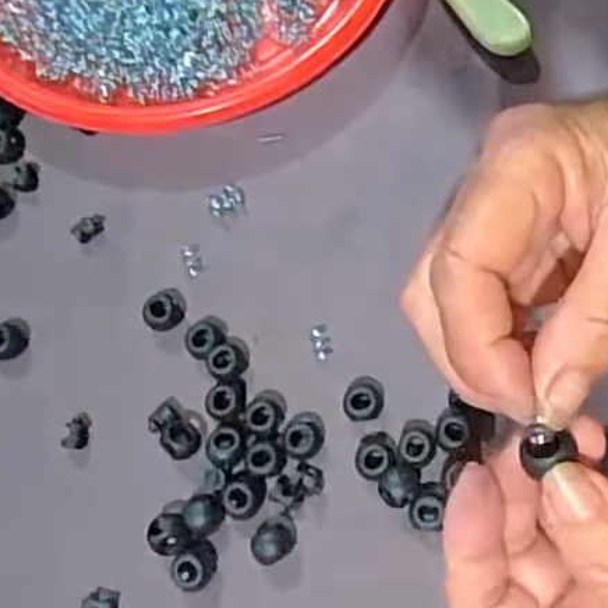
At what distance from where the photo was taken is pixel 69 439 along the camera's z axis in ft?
1.168

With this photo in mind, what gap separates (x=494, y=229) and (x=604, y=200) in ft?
0.107

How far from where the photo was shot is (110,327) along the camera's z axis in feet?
1.218

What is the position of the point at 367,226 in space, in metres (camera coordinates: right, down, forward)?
(0.029, -0.034, 0.365)

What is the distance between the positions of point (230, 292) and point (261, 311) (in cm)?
1.6

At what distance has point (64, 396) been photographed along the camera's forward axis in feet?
1.202

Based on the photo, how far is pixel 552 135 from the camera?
8.28 inches

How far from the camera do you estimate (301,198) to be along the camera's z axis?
1.217ft

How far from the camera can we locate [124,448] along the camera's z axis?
0.359m

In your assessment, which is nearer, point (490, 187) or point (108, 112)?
point (490, 187)

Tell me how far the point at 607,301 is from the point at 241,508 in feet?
0.593

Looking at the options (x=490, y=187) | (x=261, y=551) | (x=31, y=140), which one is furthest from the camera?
(x=31, y=140)

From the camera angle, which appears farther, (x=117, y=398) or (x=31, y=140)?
(x=31, y=140)

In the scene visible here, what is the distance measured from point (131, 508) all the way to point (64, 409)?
0.167ft

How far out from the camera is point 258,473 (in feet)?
1.096

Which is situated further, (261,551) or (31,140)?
(31,140)

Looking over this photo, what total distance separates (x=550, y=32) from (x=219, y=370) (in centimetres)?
20.8

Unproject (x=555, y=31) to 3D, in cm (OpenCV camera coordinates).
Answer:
(11.4, -12.3, 36.0)

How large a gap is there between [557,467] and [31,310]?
0.812ft

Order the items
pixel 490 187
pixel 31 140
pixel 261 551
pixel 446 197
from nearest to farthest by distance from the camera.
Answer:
pixel 490 187 → pixel 261 551 → pixel 446 197 → pixel 31 140

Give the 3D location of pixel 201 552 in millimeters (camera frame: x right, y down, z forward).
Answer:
(-38, 95, 330)

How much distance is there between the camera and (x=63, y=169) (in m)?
0.394

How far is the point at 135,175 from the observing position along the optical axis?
0.389 metres
